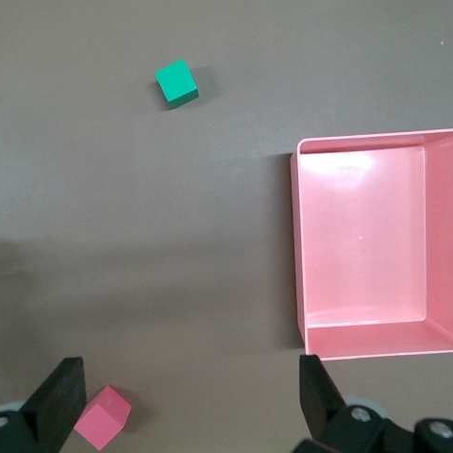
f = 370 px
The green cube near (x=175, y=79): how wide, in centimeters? 5.0 cm.
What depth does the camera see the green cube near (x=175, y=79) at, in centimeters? 54.8 cm.
